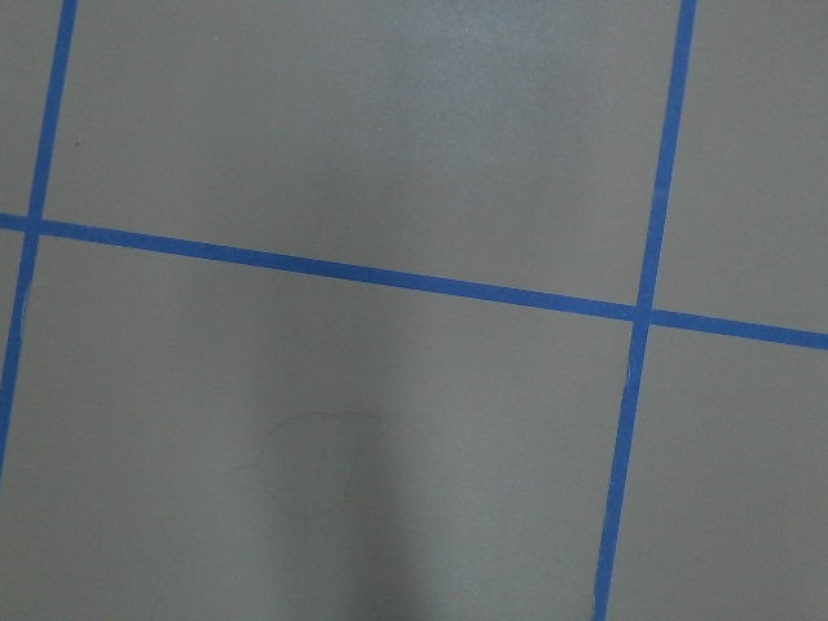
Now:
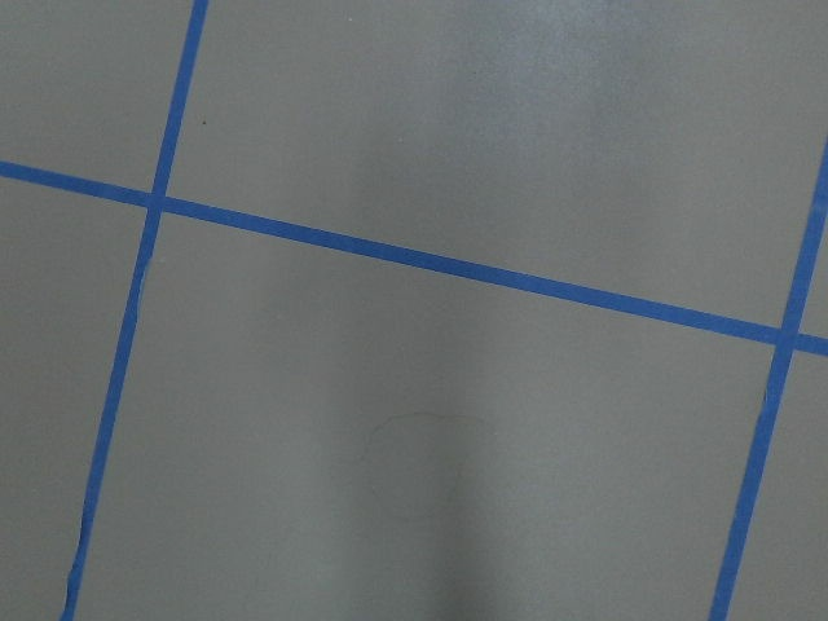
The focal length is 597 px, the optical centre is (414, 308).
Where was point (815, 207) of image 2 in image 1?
[658, 193]
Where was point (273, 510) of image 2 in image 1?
[174, 522]
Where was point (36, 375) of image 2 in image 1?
out of view
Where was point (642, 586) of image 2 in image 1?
[532, 557]
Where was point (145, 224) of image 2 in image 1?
[23, 248]
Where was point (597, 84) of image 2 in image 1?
[454, 90]
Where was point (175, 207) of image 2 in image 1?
[53, 230]
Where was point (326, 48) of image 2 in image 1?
[195, 66]
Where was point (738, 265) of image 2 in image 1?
[594, 251]
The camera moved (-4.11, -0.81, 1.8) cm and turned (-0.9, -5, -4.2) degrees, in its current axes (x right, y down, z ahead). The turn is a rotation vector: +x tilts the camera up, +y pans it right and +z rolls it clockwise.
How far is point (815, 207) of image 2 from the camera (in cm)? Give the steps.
Match in image 1: (658, 193)
Lens distortion: small
Without the rotation = (658, 193) rotated by (0.9, 5, 4.2) degrees = (731, 199)
Disparity in x = 731 - 815 = -84 px
Pixels from centre = 731 - 414 = 317 px
Depth = (focal length * move right - pixels from centre * move ahead) / disparity = (597 * (-4.11) - 317 * 1.8) / (-84) = (-2453.67 - 570.6) / (-84) = -3024.27 / (-84) = 36.0 cm
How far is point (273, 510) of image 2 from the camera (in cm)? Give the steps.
Match in image 1: (174, 522)
Lens distortion: small
Without the rotation = (174, 522) rotated by (0.9, 5, 4.2) degrees = (220, 489)
Disparity in x = 220 - 273 = -53 px
Pixels from centre = 220 - 414 = -194 px
Depth = (focal length * move right - pixels from centre * move ahead) / disparity = (597 * (-4.11) - (-194) * 1.8) / (-53) = (-2453.67 - (-349.2)) / (-53) = -2104.47 / (-53) = 39.7 cm
